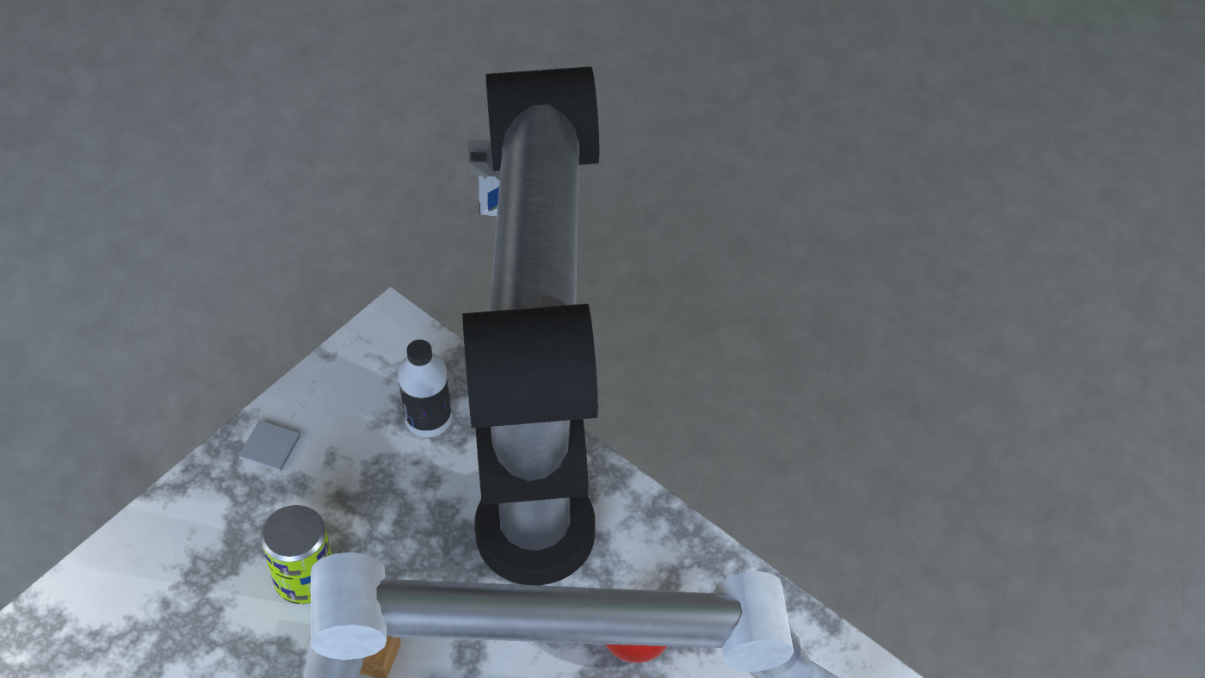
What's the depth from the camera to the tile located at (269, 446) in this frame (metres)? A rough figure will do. 2.2 meters
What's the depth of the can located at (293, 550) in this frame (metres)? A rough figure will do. 2.0 meters
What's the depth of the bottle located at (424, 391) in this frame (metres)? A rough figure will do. 2.2 meters
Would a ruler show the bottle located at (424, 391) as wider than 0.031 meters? yes
